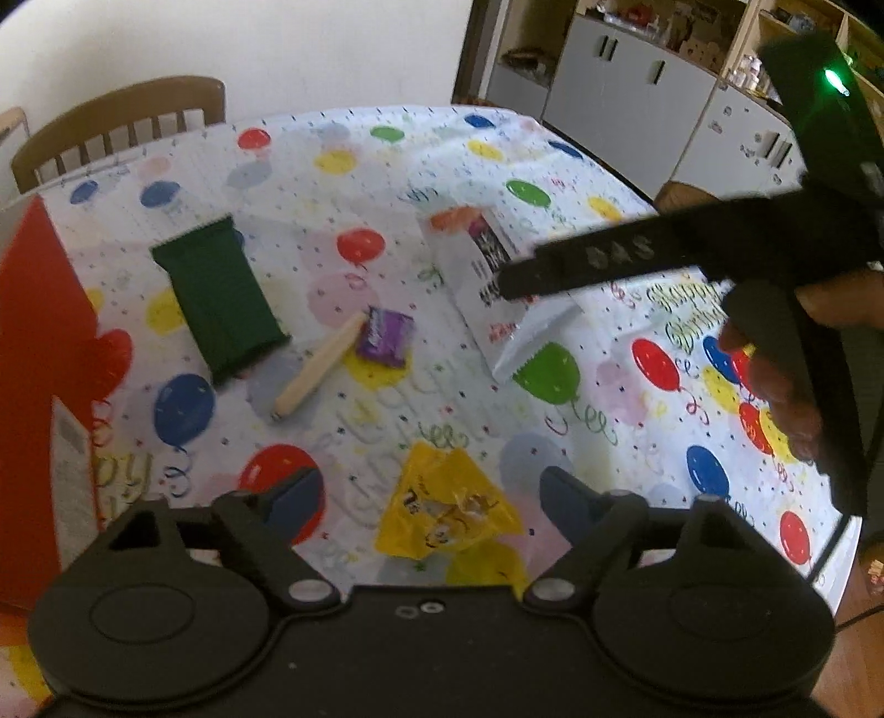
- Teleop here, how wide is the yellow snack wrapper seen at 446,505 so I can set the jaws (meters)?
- 0.055 m
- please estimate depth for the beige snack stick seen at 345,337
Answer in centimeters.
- 22.6 cm
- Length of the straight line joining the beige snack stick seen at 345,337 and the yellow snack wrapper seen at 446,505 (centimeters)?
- 11.4 cm
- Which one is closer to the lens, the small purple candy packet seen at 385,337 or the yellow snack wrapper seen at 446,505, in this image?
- the yellow snack wrapper
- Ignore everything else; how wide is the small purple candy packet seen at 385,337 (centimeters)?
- 2.8 cm
